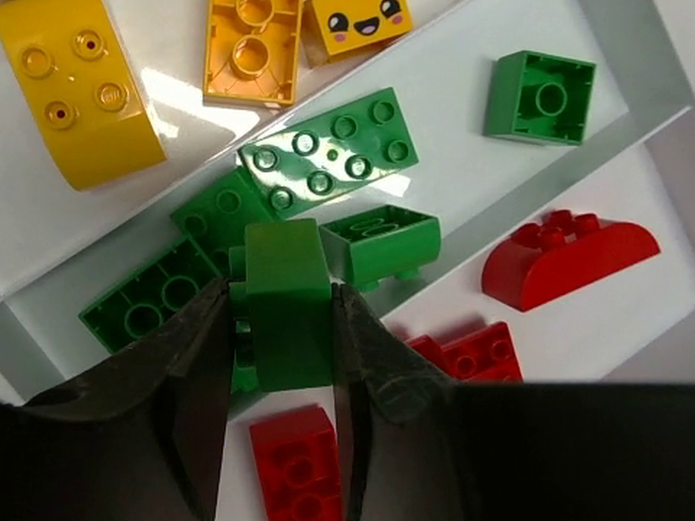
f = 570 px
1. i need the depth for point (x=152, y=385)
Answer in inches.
~3.1 in
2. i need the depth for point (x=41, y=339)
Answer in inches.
~8.2 in
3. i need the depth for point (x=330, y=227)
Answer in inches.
~8.6 in
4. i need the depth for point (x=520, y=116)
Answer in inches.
~9.0 in
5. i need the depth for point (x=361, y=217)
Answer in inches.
~8.8 in
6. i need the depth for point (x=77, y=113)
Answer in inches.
~6.5 in
